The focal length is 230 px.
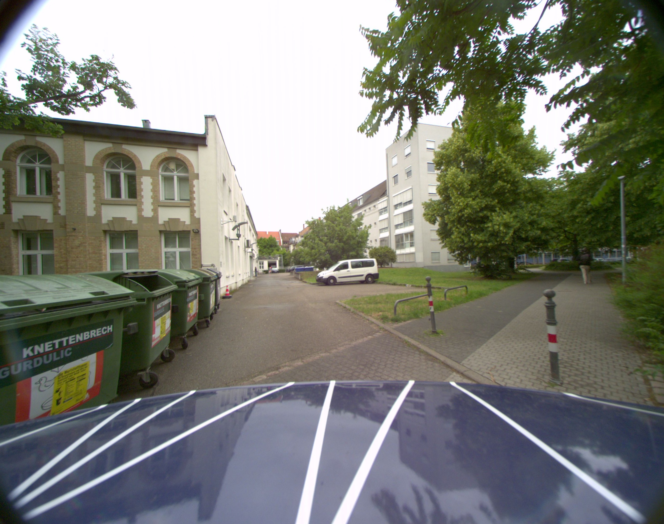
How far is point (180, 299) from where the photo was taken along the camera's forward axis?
4.07 meters

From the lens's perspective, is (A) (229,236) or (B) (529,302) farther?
(A) (229,236)

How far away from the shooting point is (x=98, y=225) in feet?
33.0

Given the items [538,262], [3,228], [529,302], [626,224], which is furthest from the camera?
[538,262]

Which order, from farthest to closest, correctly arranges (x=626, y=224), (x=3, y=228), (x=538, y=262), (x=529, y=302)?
(x=538, y=262) → (x=626, y=224) → (x=3, y=228) → (x=529, y=302)

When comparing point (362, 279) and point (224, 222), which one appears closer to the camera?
point (224, 222)

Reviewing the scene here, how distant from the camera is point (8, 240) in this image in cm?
926

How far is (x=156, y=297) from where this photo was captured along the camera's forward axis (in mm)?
3723

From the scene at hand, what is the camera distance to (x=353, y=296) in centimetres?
1106

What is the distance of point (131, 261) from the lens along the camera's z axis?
11.0 m

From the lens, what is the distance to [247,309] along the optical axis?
8.60m

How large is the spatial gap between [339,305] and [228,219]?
32.4 feet

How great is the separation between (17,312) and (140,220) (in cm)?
1116

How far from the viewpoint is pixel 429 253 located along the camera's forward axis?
1239 inches

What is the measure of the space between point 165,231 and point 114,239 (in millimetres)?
2441

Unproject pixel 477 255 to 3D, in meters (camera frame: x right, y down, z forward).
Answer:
(9.41, -0.60, 15.19)

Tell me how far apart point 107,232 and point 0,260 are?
3615 millimetres

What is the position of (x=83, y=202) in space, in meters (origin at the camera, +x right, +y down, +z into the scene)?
(-10.56, -2.62, 9.84)

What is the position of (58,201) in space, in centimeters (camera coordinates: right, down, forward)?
(-1139, -260, 965)

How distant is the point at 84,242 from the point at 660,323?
16504mm

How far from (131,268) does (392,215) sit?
3333 centimetres

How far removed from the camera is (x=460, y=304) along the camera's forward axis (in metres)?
7.79

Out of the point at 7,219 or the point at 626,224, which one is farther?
the point at 626,224
